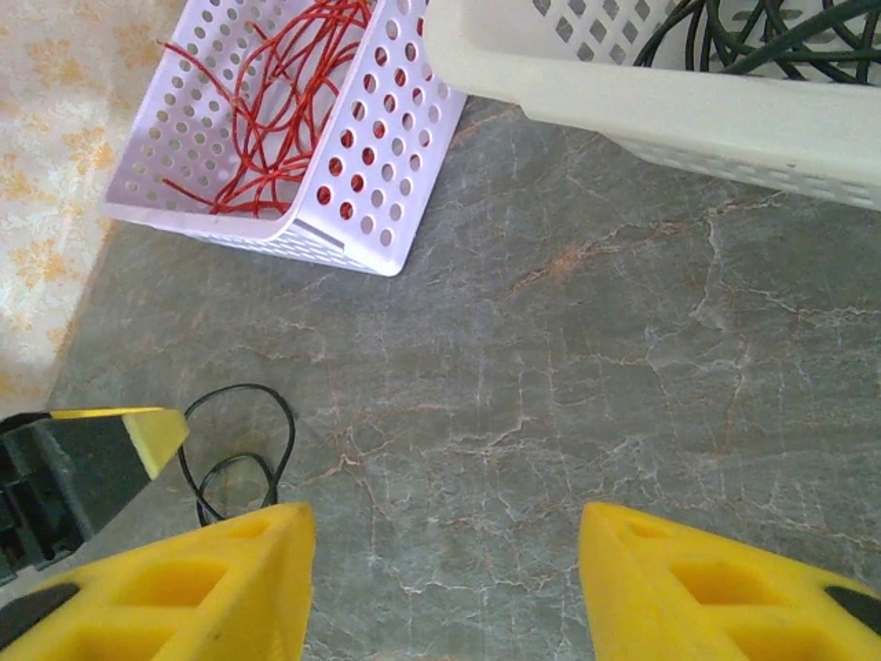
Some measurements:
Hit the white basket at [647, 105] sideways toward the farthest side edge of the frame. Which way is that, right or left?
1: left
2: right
1

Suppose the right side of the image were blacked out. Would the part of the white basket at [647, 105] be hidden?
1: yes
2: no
1

